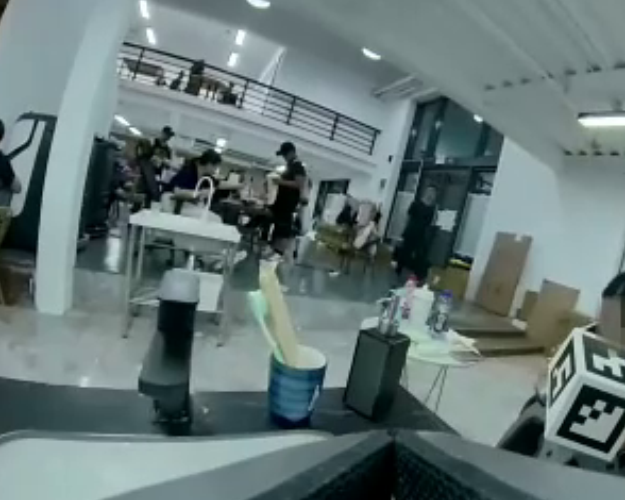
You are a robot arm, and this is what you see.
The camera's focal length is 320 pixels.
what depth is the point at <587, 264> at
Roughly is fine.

3.2 meters

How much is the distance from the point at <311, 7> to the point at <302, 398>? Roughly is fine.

2.8 meters

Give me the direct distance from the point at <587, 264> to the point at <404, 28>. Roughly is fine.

3.6 meters

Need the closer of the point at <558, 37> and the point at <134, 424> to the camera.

the point at <134, 424>

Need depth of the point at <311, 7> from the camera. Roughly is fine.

2.2 meters

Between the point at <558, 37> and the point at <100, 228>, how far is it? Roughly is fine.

4.4 meters

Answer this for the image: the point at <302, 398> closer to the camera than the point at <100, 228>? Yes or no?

yes

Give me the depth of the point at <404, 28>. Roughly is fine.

2.5 meters

